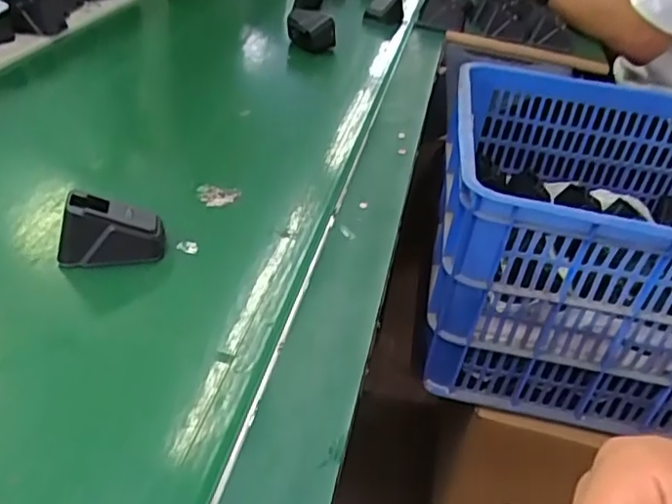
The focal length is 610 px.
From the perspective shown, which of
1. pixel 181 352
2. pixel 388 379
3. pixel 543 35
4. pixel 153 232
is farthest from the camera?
pixel 388 379

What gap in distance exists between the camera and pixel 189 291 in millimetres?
408

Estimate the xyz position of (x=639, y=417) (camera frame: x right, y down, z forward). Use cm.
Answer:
(36.7, 20.0, 73.7)

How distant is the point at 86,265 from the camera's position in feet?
1.35

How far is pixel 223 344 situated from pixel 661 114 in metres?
0.76

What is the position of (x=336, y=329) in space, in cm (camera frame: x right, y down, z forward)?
(0.0, 5.0, 39.0)

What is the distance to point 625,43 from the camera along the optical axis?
88.6 centimetres

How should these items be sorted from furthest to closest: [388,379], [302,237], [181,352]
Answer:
[388,379] → [302,237] → [181,352]

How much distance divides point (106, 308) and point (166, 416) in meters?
0.09

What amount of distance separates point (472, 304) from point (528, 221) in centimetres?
12.5

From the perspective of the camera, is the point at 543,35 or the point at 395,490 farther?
the point at 395,490

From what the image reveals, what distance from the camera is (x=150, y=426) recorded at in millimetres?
327

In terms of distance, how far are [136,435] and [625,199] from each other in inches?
32.55

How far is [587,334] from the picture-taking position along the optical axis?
68.7 cm

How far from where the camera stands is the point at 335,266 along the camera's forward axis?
44.1 cm

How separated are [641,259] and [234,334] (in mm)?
435

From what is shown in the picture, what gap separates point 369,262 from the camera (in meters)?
0.45

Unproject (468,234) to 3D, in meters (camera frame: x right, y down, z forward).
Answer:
(0.137, -0.018, 0.633)

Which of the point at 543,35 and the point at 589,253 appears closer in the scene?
the point at 589,253

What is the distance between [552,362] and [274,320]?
1.452ft

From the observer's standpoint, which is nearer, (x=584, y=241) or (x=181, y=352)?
(x=181, y=352)

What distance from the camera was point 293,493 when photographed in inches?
11.43

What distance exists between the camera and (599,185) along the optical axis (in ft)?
3.06
